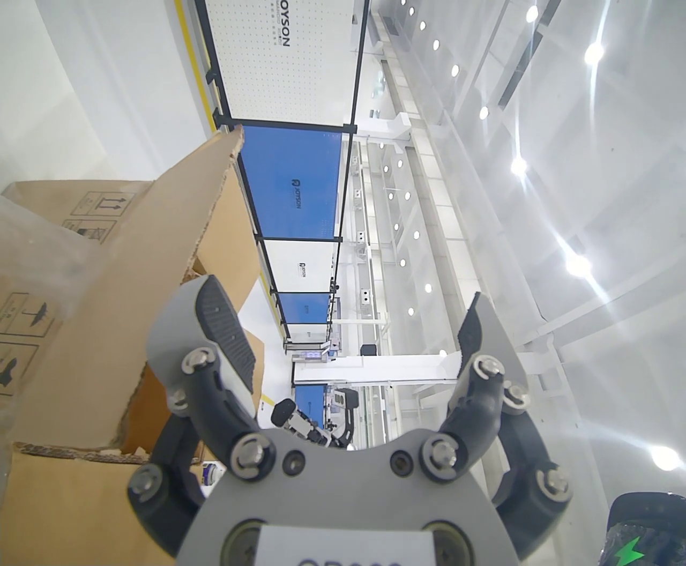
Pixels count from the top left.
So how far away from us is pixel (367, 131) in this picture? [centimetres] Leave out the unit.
776.7
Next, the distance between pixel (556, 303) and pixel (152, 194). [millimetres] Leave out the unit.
6055
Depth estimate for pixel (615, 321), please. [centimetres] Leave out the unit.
354.0
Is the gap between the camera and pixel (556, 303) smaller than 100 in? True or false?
false
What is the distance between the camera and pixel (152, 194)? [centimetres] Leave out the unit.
22.3
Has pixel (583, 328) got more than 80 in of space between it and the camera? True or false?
true
